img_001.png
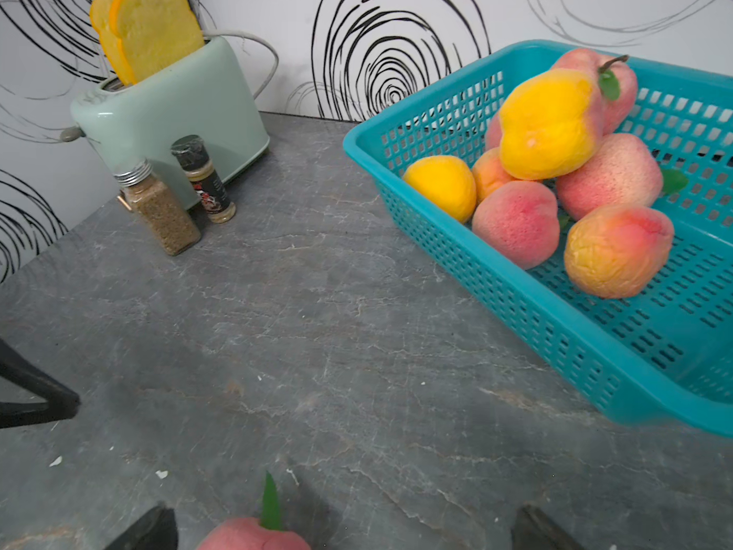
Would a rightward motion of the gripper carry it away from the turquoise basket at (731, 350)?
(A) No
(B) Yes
(A) No

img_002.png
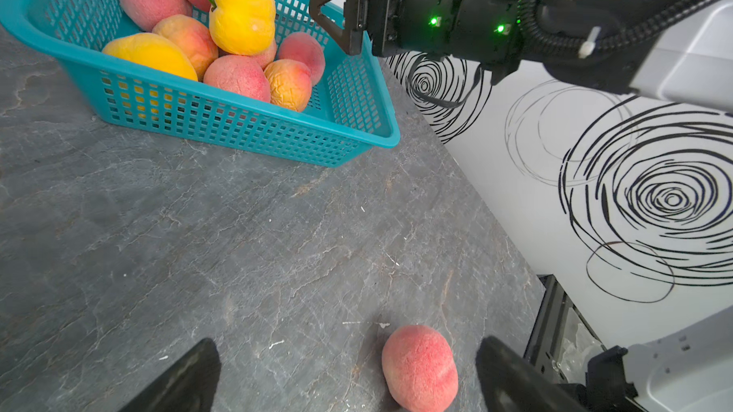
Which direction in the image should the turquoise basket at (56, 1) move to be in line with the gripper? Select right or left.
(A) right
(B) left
(A) right

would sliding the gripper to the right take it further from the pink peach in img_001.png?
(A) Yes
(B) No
(B) No

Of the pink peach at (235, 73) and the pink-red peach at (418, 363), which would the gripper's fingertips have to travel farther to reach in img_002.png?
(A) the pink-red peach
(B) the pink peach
(B) the pink peach

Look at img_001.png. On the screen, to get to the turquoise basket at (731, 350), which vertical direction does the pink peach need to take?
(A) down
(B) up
(A) down

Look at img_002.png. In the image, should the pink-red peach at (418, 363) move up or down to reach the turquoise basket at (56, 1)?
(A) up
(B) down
(A) up

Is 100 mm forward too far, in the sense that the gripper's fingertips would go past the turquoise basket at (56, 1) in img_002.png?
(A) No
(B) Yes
(A) No

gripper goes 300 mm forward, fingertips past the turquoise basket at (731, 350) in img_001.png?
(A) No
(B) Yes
(B) Yes

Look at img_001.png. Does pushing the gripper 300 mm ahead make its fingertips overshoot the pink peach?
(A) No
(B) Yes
(B) Yes

